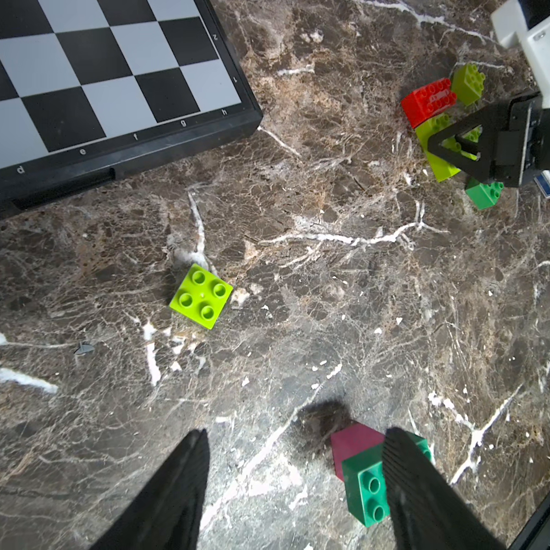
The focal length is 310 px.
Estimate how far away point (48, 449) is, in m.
0.178
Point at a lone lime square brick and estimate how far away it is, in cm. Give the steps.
Location: (201, 297)
Opposite edges: (180, 284), (223, 308)
Size in the image = sqrt((223 - 180)^2 + (308 - 284)^2) = 49 px
Real size: about 3.2 cm
Depth = focal length * real size / size in the image = 310 * 3.2 / 49 = 20.2 cm
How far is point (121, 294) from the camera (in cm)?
20.5
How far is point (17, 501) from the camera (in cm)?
16.9
